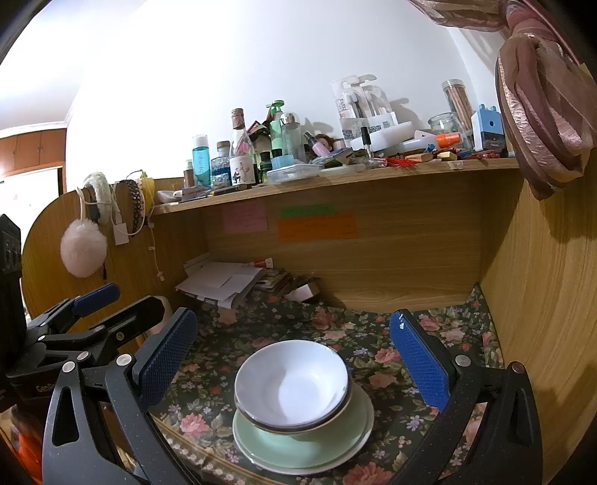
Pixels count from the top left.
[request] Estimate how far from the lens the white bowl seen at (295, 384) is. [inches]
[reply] 11.6
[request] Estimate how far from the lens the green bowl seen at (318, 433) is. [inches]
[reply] 9.1
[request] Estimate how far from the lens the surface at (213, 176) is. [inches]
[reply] 17.1
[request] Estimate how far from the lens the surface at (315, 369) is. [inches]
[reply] 12.0
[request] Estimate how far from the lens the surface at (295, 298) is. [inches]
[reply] 21.8
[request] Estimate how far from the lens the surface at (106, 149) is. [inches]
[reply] 34.4
